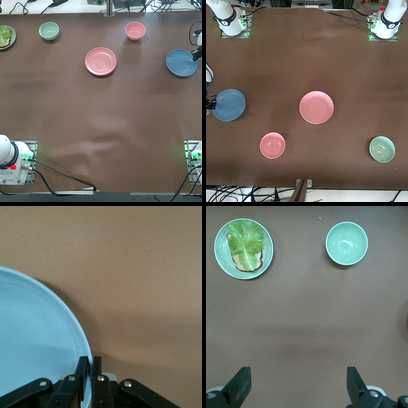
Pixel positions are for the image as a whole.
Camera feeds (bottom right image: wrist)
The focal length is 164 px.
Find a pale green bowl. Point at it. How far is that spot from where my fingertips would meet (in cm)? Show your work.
Where the fingertips would meet: at (299, 370), depth: about 16.4 cm
Pale green bowl: at (346, 243), depth: about 55.3 cm
Forward = object depth - fingertip depth = 55.3 - 16.4 = 38.9 cm
Right of the fingertips: about 13.7 cm
Down from the fingertips: about -28.6 cm
Total distance = sqrt(forward^2 + right^2 + down^2) = sqrt(38.9^2 + 13.7^2 + (-28.6)^2) = 50.2 cm
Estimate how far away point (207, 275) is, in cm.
57.7
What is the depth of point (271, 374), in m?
0.608
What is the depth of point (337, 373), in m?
0.607
